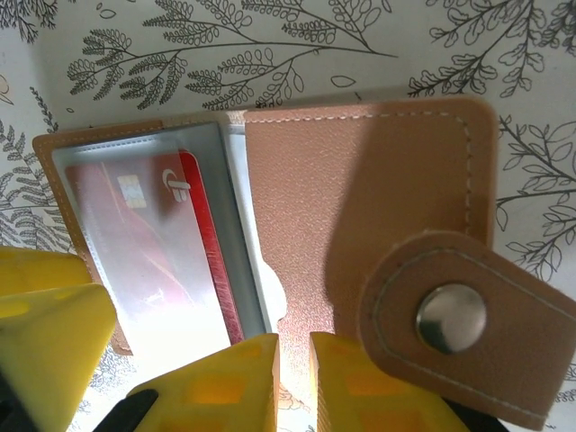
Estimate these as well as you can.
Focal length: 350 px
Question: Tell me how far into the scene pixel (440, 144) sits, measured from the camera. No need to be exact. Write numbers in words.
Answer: seven centimetres

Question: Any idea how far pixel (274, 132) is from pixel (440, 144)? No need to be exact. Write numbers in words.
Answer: four centimetres

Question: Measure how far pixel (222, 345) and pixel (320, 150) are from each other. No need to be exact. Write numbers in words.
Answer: eight centimetres

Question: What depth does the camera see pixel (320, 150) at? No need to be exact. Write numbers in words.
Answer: eight centimetres

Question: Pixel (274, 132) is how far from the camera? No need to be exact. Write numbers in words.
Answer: nine centimetres

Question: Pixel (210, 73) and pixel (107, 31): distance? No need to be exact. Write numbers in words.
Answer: four centimetres

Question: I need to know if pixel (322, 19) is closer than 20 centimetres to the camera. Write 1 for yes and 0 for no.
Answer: 1

